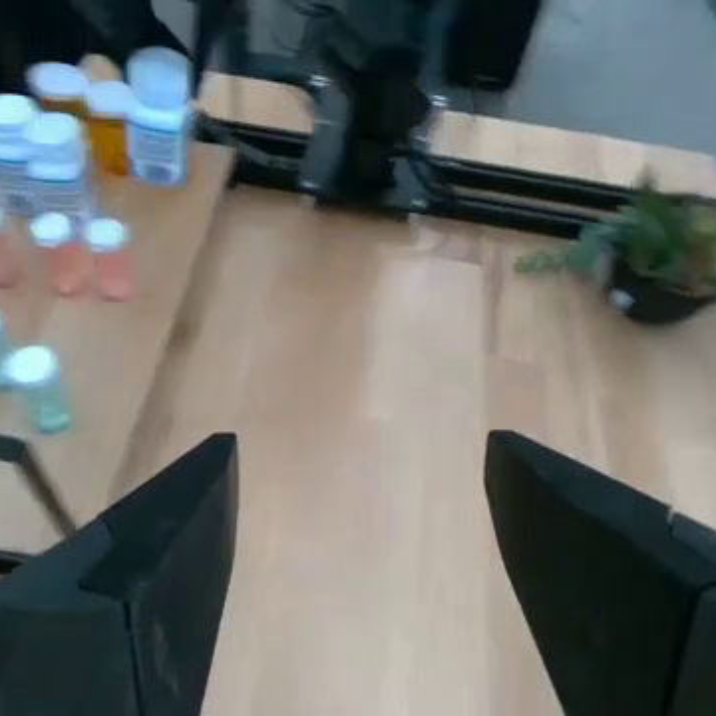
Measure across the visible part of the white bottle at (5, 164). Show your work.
Real size ≈ 8.6 cm
Edges: (4, 207), (8, 93)
Size in pixels = √((8 − 4)² + (207 − 93)²) = 114 px
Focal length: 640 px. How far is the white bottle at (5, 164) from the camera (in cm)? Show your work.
Depth = focal length × real size / size in pixels = 640 × 8.6 / 114 = 48.3 cm
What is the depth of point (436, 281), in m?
0.587
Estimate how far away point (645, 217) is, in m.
0.511
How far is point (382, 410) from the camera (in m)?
0.497
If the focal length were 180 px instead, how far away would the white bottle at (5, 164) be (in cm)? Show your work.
Depth = focal length × real size / size in pixels = 180 × 8.6 / 114 = 13.6 cm
